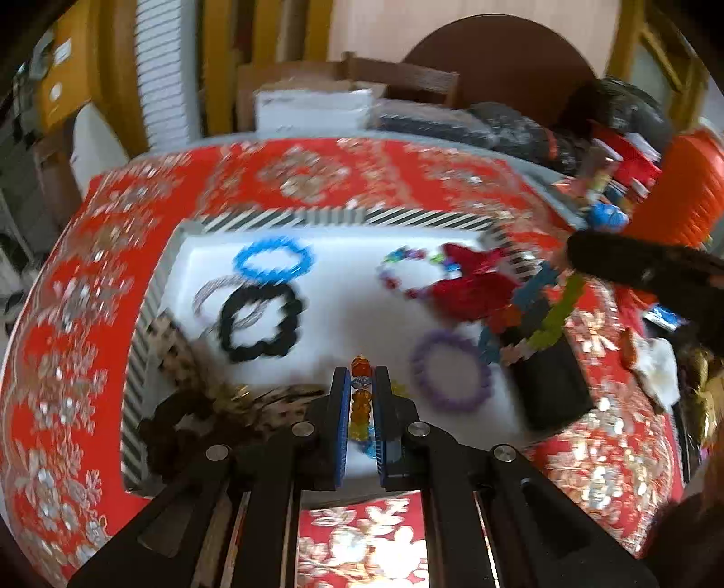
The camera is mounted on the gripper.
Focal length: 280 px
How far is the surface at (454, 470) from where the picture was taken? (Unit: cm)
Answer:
6.2 centimeters
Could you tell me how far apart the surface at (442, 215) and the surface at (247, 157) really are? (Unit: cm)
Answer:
32.1 centimeters
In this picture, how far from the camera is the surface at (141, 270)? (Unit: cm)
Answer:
22.1 centimeters
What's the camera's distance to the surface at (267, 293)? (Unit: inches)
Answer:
8.1 inches
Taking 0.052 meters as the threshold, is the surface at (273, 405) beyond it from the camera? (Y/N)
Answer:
Y
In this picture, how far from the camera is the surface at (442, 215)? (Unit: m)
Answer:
0.267 meters
